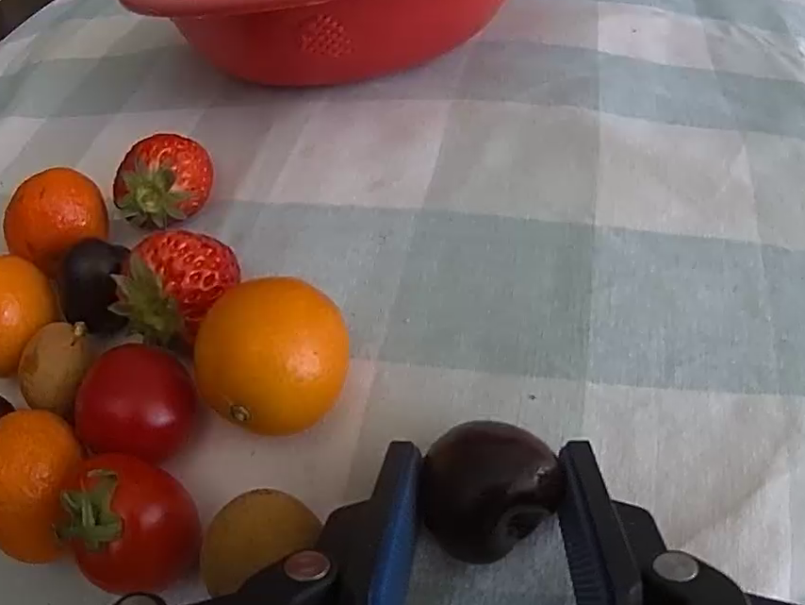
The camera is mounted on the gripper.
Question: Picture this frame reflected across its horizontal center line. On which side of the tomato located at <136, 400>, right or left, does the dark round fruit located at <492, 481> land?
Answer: Right.

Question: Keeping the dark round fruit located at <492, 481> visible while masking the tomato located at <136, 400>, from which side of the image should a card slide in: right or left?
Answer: Left.

